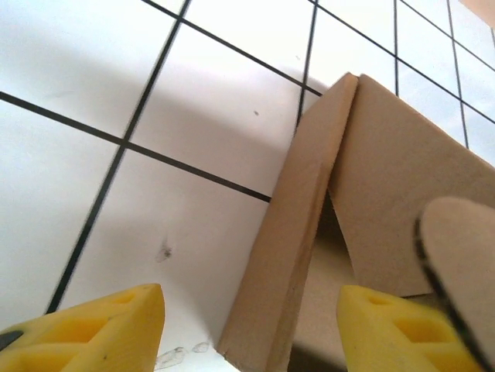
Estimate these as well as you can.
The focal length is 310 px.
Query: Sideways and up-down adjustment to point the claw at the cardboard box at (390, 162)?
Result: 5.8 centimeters to the right, then 2.5 centimeters up
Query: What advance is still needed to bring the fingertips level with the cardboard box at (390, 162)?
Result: 5.0 centimeters
